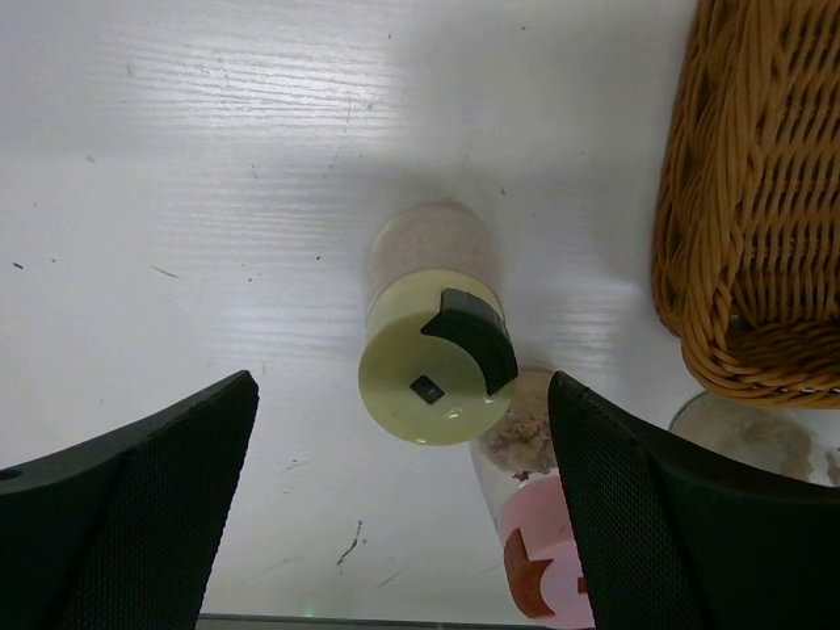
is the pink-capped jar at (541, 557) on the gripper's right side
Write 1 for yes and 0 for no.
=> 1
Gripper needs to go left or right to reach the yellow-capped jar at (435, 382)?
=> Right, that's it.
